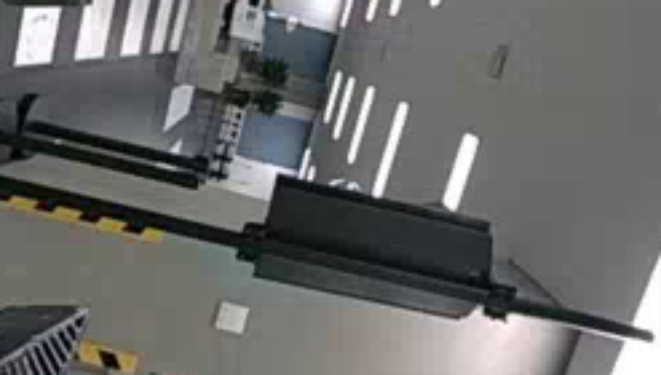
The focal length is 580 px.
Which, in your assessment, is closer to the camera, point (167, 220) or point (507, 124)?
point (167, 220)

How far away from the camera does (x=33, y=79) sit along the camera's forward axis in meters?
2.58

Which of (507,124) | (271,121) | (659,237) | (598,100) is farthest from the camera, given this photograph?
(271,121)

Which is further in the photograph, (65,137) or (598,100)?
(598,100)

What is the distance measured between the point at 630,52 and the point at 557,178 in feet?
2.41

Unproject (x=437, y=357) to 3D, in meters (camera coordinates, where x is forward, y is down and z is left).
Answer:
(2.627, 0.745, -0.465)

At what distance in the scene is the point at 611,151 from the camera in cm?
277.7

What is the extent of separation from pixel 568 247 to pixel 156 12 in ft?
11.51

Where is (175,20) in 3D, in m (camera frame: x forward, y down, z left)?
(5.465, -1.631, 1.513)

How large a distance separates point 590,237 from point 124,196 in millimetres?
2147

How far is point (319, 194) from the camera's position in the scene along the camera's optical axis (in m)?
1.78

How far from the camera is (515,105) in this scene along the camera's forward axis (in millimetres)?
3891

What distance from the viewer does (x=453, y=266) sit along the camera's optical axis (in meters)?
1.81

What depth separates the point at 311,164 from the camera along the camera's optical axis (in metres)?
10.94

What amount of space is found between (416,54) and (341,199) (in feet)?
17.12

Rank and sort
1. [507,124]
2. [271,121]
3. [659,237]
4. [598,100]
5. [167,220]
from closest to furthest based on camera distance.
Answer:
[167,220] → [659,237] → [598,100] → [507,124] → [271,121]

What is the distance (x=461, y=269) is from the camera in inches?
71.27

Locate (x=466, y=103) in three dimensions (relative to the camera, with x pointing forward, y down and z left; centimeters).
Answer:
(476.4, -69.5, -110.2)

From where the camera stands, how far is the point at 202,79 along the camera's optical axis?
6824 mm

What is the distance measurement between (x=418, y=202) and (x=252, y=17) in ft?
14.98

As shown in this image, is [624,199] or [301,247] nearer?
[301,247]

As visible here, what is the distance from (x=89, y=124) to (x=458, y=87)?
3045 mm

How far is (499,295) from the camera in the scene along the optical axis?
1.76 m
